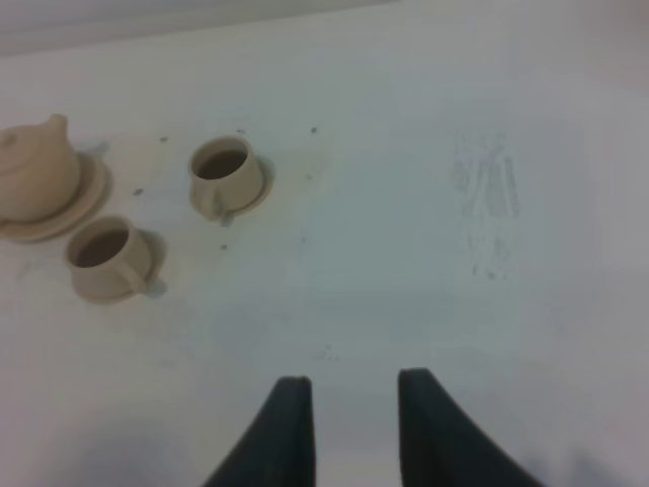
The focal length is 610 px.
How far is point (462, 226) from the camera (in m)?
0.478
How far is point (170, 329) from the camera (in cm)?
46.4
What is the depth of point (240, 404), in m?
0.413
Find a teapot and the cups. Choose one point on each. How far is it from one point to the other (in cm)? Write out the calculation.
Teapot: at (35, 167), depth ≈ 52.2 cm
Cups: at (101, 259), depth ≈ 48.9 cm
Gap across the image ≈ 10.2 cm
Depth gap = 52.2 - 48.9 = 3.3 cm
Total distance = √(gap across the image² + depth gap²) = √(10.2² + 3.3²) = 10.7 cm
